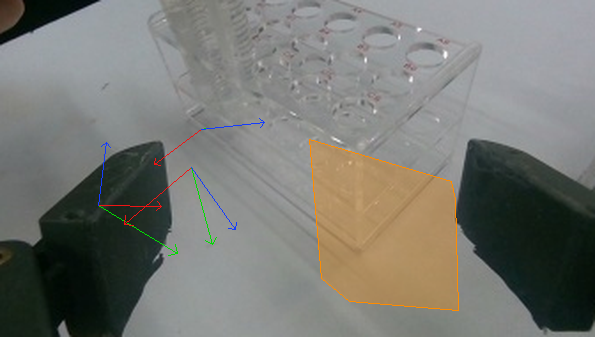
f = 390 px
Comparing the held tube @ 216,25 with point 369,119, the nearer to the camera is point 369,119.
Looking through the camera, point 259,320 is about 17.3 cm away.
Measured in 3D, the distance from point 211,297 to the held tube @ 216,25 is 12.7 cm.
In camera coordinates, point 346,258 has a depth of 18.8 cm.
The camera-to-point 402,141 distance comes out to 22.8 cm.
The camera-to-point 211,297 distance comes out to 18.2 cm.
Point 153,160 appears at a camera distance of 9.1 cm.
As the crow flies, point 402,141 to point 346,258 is 8.2 cm.
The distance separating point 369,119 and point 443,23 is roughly 20.6 cm.
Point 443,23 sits 30.6 cm from the camera.
